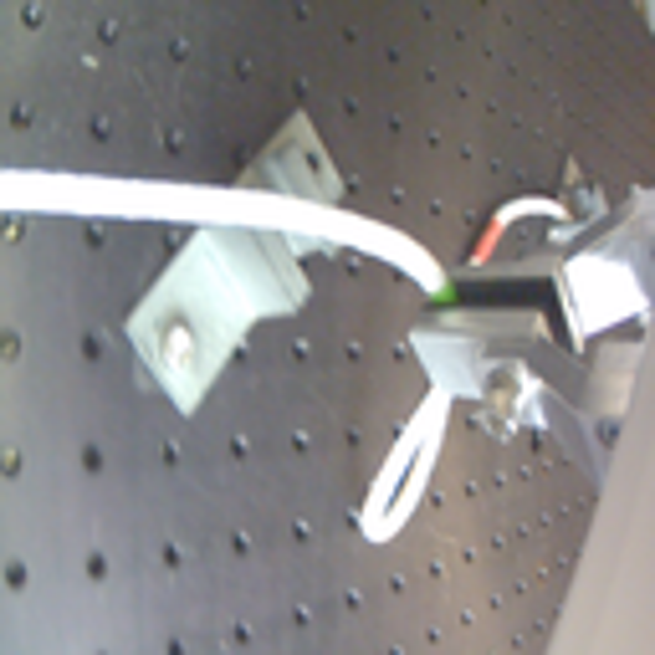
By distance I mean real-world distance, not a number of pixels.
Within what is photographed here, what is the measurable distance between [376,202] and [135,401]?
0.373ft

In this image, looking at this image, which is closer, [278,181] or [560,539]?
[278,181]

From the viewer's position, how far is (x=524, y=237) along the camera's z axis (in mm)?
286

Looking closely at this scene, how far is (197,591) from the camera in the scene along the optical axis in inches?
6.50

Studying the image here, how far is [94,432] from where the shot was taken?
5.82 inches

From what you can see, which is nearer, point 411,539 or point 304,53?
point 304,53

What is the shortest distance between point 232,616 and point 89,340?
0.271ft

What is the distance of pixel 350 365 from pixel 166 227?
81mm

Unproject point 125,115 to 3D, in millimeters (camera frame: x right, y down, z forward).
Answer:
(-61, -50, 156)

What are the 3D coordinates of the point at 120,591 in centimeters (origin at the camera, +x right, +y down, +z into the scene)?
(-6.1, 5.9, 15.0)

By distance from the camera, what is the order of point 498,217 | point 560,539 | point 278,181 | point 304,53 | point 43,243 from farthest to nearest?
point 560,539, point 498,217, point 304,53, point 278,181, point 43,243

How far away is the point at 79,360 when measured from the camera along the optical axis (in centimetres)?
14.6

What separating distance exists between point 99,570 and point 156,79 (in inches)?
4.62

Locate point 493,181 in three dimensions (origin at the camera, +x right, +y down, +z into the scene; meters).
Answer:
(0.088, -0.059, 0.271)

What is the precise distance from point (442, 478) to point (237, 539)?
101 mm

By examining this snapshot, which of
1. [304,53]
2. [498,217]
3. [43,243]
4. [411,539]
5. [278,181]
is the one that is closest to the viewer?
[43,243]

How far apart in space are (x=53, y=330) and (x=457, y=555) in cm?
19.0

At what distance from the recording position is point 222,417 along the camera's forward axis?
0.570 ft

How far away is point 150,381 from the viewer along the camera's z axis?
0.523 feet

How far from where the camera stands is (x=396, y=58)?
0.758 feet

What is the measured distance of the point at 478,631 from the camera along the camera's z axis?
0.252 metres

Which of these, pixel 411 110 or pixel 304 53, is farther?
pixel 411 110

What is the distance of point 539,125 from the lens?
30.5 cm
